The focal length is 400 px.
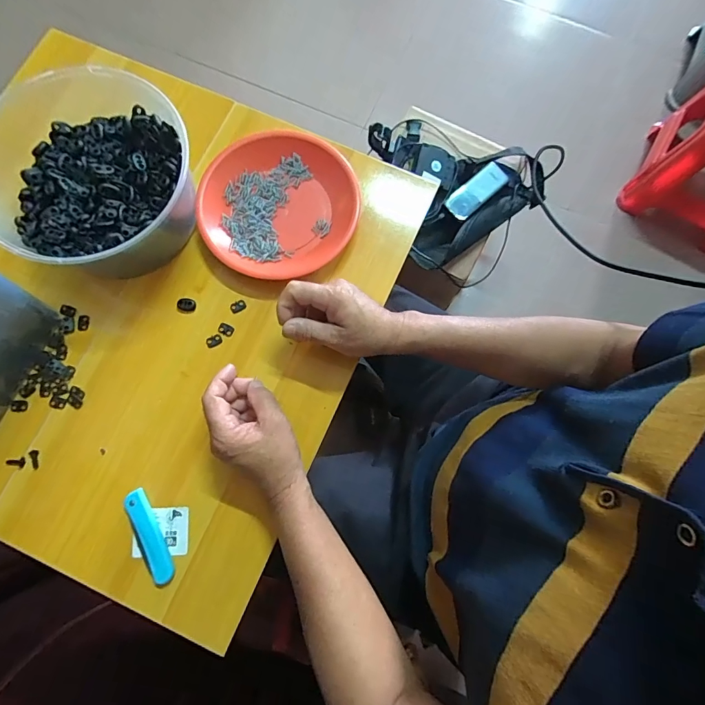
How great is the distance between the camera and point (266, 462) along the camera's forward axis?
0.386 metres

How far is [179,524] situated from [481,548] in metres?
0.318

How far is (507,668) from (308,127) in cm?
129.2

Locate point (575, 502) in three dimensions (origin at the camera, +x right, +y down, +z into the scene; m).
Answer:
(0.140, 0.094, 0.253)

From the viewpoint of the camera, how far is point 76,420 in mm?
461

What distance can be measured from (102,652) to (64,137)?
0.685 metres

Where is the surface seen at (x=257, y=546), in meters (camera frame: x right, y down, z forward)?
(-0.101, 0.207, 0.430)

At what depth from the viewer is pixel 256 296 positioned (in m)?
0.496

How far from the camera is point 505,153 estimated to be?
822 mm

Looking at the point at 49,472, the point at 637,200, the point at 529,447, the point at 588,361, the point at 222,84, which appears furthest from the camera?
the point at 222,84

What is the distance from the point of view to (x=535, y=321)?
42.0 centimetres

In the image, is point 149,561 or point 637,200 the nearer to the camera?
point 149,561

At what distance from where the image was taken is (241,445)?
0.381 meters

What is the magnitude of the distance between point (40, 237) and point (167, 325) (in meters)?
0.150

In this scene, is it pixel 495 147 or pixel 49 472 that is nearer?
pixel 49 472

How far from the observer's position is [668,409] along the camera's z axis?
10.22 inches

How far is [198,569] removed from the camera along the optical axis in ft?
1.398

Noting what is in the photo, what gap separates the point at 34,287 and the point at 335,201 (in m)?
0.392

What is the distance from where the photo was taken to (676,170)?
0.985 meters

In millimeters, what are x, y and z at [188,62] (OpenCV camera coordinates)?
(-491, -866, 1205)

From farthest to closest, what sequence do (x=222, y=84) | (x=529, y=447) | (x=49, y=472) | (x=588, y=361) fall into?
(x=222, y=84), (x=49, y=472), (x=588, y=361), (x=529, y=447)

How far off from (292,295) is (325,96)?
155.1cm

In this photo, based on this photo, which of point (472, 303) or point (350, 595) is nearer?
point (350, 595)
